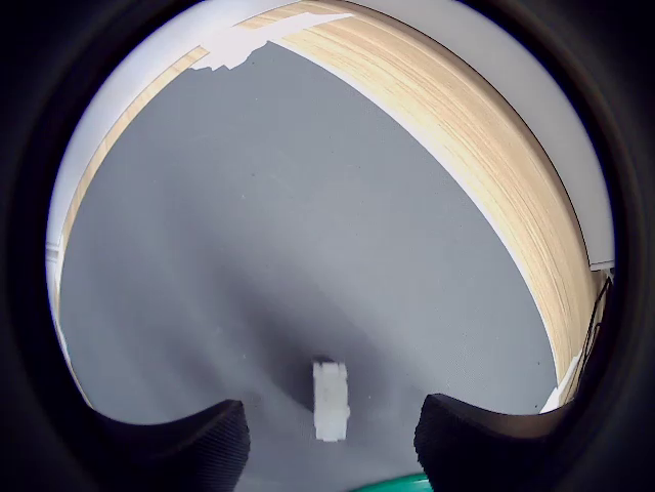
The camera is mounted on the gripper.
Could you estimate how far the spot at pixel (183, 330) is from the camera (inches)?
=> 4.0 inches
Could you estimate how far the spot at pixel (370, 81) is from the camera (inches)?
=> 4.6 inches
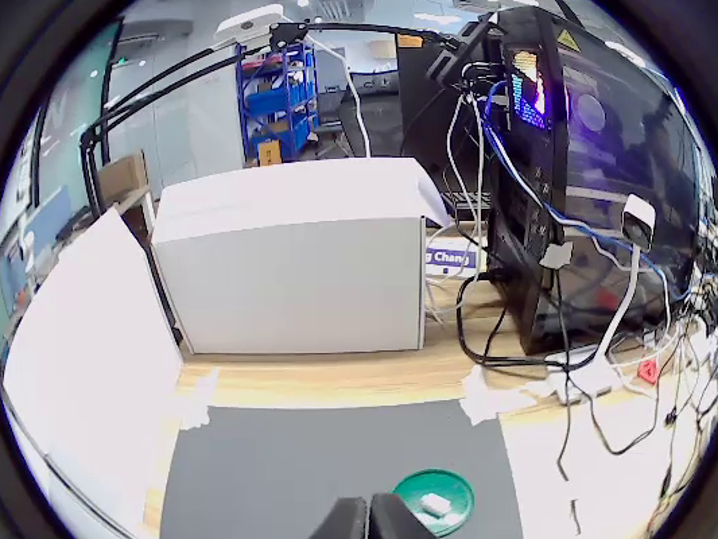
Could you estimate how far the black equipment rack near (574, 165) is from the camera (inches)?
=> 12.8 inches
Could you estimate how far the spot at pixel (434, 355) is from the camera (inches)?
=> 19.3 inches
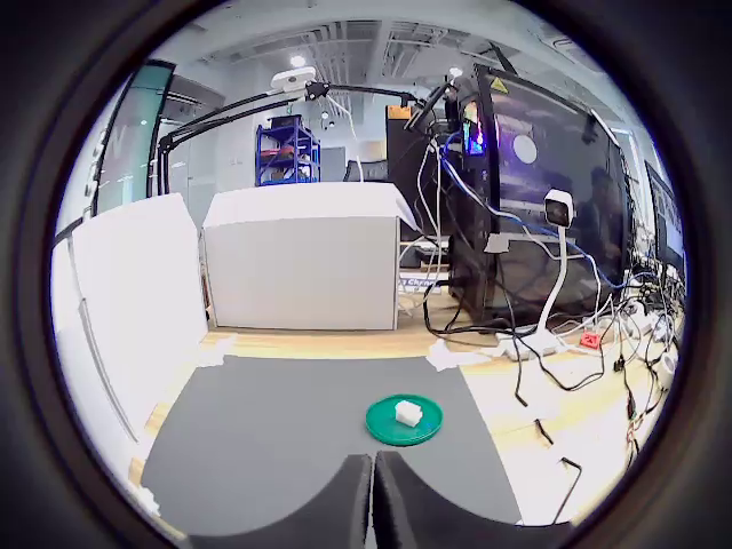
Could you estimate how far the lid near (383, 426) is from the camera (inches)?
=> 12.6 inches
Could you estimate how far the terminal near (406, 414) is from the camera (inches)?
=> 12.6 inches
